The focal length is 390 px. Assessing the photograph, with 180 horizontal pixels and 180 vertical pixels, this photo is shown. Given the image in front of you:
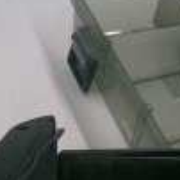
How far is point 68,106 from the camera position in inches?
9.12

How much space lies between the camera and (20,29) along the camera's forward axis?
0.270 m

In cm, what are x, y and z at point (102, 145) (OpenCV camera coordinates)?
(0.7, 3.1, 21.5)

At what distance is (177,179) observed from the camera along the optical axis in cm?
8.4

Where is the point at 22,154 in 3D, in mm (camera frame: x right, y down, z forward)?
(-13, 12, 75)

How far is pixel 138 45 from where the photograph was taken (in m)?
0.223

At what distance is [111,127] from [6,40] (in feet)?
0.306

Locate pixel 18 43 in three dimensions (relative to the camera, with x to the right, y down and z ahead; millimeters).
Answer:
(-45, -29, 262)

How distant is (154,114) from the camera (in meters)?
0.189

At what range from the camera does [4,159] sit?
74 mm

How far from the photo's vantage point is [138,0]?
26.2cm

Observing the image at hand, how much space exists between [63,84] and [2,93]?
36mm

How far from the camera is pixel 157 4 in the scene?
0.885 ft

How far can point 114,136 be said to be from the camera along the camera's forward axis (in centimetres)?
22.0
